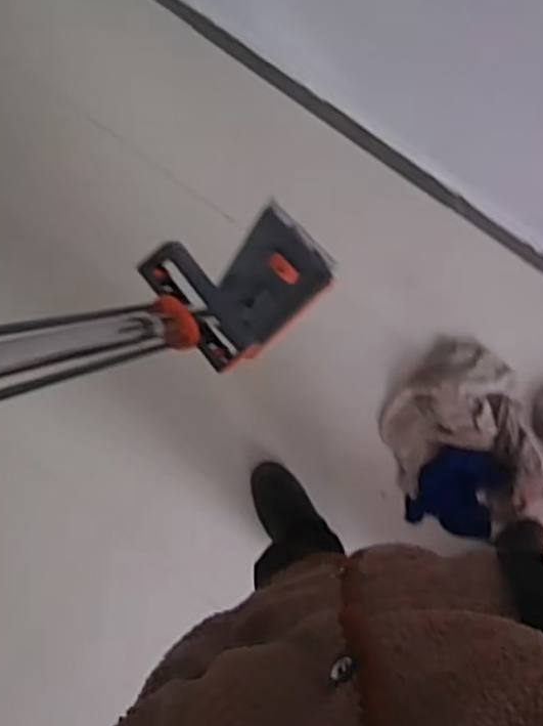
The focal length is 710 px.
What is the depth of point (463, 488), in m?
1.262
